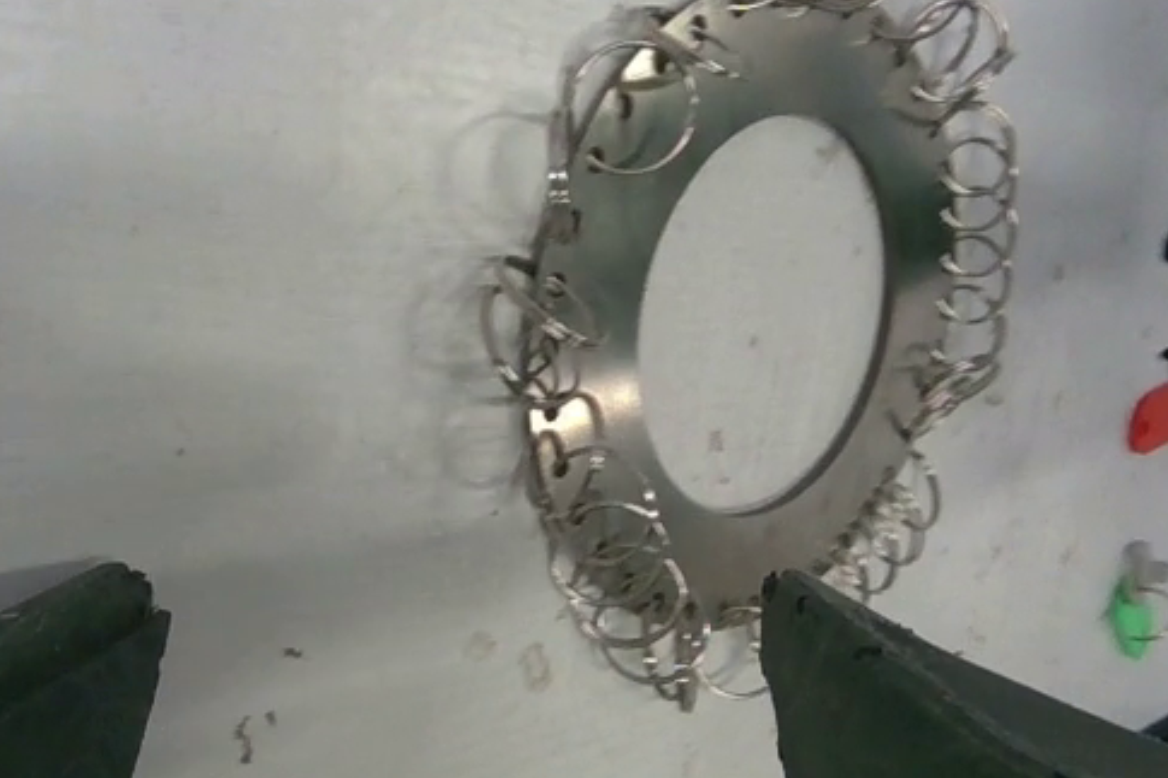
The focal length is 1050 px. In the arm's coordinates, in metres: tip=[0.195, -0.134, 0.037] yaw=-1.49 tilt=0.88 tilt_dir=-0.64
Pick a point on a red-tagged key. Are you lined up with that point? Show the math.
Red-tagged key: at (1166, 413)
Spot straight below the gripper: (339, 532)
Offset right in the picture ≈ 0.343 m
Offset up in the picture ≈ -0.023 m, ignoring height (the point only appears above the landing spot because of the viewpoint)
Picture right, in the arm's axes = (cos(yaw), sin(yaw)) = (cos(-1.49), sin(-1.49)) = (0.081, -0.997)
Picture up, in the arm's axes = (-sin(yaw), cos(yaw)) = (0.997, 0.081)
Move = offset right * picture right + offset up * picture up = 0.343 * (0.081, -0.997) + (-0.023) * (0.997, 0.081) = (0.005, -0.344) m
Target = tip + move = (0.195, -0.134) + (0.005, -0.344) = (0.200, -0.478) m
Distance to move = sqrt(0.005^2 + (-0.344)^2) = 0.344 m
Lined up (within 0.02 m)? 0.344 >= 0.02, so no
